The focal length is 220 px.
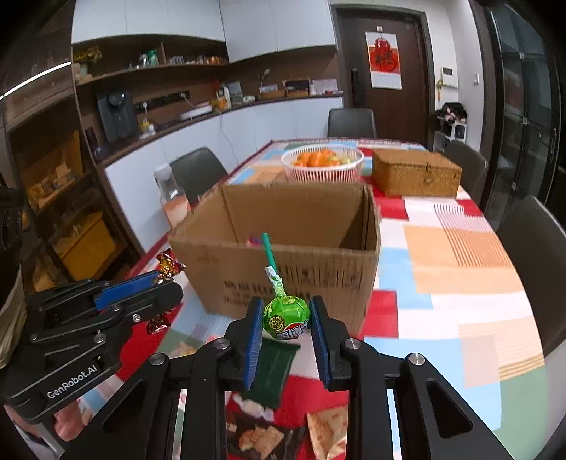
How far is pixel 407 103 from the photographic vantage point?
1703 millimetres

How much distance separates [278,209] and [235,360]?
27.9 centimetres

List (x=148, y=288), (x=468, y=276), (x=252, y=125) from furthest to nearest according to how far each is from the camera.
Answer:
1. (x=252, y=125)
2. (x=468, y=276)
3. (x=148, y=288)

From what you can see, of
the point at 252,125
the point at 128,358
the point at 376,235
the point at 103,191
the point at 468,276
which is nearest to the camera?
the point at 376,235

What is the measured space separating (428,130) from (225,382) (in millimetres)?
2543

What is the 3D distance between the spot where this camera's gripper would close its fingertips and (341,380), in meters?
0.068

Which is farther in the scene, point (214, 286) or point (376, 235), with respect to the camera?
point (214, 286)

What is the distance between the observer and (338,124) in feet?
4.891

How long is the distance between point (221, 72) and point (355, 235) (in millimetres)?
2525

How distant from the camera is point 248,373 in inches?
2.68

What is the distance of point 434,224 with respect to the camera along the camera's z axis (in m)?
0.412

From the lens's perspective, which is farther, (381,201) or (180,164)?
(180,164)

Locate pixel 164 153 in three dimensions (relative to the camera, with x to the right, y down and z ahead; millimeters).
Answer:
(-680, -506, 1004)

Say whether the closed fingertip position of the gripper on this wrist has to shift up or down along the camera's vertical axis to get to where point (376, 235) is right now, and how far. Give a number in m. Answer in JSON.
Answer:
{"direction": "up", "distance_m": 0.044}

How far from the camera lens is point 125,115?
3.082 ft

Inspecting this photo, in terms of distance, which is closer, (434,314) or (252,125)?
(434,314)

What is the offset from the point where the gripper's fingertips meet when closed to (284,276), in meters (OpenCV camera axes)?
(-0.003, -0.005, 0.079)

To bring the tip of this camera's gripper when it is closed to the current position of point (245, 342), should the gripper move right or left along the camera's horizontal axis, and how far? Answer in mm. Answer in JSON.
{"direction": "left", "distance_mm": 17}

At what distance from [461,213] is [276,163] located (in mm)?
691

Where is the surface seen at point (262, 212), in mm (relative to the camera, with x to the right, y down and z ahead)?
(-38, -51, 345)

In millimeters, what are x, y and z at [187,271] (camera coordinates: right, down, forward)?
(-126, 35, 257)

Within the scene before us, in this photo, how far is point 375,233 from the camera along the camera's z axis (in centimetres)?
19.6

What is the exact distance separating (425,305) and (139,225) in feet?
3.837

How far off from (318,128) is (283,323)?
203.0 cm

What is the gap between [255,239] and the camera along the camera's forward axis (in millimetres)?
384

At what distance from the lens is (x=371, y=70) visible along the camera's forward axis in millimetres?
1597

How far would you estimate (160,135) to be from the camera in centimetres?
95.1
